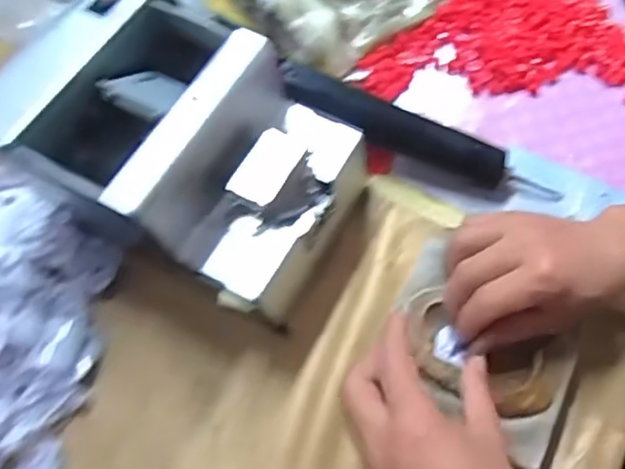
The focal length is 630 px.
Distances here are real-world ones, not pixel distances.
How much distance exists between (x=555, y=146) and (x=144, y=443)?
0.347 m

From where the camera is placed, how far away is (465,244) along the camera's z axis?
1.210 ft

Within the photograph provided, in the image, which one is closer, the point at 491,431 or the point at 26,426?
the point at 491,431

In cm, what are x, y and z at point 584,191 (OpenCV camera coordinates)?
(20.2, -3.1, 44.6)

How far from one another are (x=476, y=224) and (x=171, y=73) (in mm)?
213

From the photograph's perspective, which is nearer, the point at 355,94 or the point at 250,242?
the point at 250,242

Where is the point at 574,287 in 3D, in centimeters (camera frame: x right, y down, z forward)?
(14.6, 3.0, 34.2)

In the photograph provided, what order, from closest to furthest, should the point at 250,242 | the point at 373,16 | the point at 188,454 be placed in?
the point at 250,242 → the point at 188,454 → the point at 373,16

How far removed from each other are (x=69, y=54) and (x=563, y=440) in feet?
1.235

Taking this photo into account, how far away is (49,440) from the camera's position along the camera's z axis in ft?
1.440

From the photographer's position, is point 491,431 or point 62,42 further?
point 62,42

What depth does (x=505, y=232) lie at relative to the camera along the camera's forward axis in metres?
0.367

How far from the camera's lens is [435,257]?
0.426 metres

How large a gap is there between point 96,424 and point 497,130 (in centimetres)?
34.2

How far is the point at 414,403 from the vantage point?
1.053ft

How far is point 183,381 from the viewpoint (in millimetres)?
445

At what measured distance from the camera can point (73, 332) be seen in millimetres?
457

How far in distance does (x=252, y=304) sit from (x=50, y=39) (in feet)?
0.649

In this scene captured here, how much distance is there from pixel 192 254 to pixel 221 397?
103mm

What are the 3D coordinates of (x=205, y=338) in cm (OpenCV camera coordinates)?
(-6.7, 6.5, 45.1)

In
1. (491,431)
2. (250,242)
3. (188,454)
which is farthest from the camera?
(188,454)

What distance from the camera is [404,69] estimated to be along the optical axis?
508mm

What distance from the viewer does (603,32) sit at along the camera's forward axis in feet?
1.606
